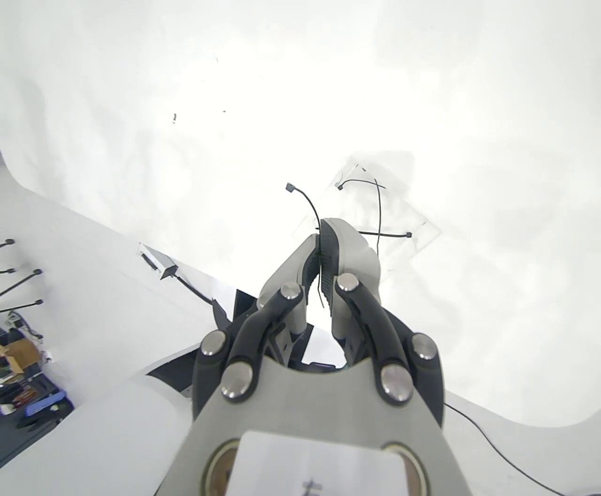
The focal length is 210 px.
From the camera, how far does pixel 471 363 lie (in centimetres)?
22.3

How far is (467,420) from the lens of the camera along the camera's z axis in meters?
1.023

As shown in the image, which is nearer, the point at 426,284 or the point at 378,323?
the point at 378,323

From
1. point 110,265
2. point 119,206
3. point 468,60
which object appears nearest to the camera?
point 468,60

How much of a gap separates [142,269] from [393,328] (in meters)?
2.045

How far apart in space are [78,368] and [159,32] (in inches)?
161.94

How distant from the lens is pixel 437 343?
0.755 feet

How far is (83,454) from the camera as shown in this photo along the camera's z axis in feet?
0.833

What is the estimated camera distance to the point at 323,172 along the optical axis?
0.216m

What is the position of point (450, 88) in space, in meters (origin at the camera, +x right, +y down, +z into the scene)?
(0.101, -0.110, 0.161)

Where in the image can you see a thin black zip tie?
(290, 187)

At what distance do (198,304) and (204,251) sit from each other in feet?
4.679

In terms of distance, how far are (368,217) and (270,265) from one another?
0.475 ft

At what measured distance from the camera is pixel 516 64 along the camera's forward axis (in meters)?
0.144

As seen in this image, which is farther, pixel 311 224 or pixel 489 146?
pixel 311 224

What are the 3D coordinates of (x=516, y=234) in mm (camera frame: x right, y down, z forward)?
(165, 2, 175)

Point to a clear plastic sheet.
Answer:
(417, 216)

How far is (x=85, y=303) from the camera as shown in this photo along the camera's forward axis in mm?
2047

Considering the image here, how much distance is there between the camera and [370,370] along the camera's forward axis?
0.062 meters
